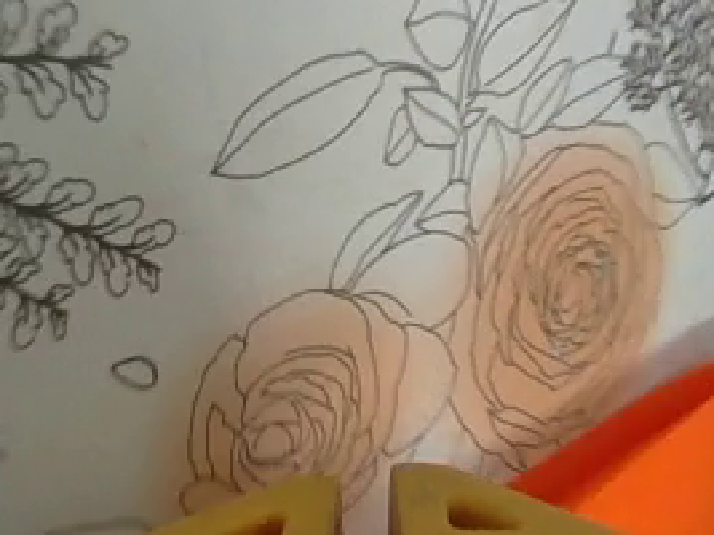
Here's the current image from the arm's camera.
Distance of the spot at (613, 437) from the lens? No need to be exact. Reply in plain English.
Maybe 14 centimetres.
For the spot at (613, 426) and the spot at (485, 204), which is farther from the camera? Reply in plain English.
It would be the spot at (613, 426).
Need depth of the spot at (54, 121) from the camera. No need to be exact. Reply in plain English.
The camera is 8 centimetres from the spot at (54, 121).
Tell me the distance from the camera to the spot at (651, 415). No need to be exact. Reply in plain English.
I'd say 15 centimetres.
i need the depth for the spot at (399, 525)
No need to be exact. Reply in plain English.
About 8 centimetres.
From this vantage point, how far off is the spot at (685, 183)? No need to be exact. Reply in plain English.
The depth is 14 centimetres.
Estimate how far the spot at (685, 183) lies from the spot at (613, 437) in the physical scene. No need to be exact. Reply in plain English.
My estimate is 4 centimetres.
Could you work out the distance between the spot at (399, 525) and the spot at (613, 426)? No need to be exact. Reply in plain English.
About 7 centimetres.
